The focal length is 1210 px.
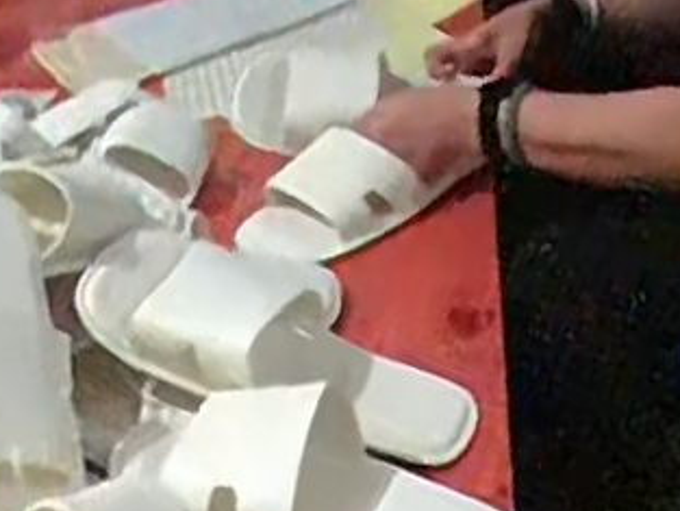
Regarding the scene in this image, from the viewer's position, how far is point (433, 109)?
97.5cm

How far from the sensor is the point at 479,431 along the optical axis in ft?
2.484

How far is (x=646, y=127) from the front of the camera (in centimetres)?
85.7

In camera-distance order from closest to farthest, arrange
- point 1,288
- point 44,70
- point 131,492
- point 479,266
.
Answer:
point 131,492, point 1,288, point 479,266, point 44,70

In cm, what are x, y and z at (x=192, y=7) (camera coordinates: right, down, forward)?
(-16.6, -27.8, 136.6)

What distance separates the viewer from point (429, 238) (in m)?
0.882

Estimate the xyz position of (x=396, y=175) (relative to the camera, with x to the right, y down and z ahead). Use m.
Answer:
(0.043, -0.061, 0.923)

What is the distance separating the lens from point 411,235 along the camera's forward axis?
2.895 ft

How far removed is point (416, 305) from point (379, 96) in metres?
0.197

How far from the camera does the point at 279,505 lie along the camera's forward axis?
0.659 metres

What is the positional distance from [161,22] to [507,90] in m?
0.618

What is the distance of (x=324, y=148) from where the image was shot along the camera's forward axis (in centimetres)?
92.5

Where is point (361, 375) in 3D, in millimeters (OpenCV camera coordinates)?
(14, 76, 766)

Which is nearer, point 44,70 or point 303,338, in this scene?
point 303,338

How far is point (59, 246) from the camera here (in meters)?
0.771

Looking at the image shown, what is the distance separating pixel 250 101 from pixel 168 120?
0.071m

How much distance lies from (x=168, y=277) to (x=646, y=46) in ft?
1.643

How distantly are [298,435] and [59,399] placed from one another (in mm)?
138

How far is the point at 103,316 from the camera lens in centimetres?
74.9

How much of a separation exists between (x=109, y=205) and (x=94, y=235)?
2.5cm

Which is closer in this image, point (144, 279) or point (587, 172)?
point (144, 279)

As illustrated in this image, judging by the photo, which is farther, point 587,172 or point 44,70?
point 44,70

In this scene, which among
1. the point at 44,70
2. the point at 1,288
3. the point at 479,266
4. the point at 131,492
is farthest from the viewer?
the point at 44,70
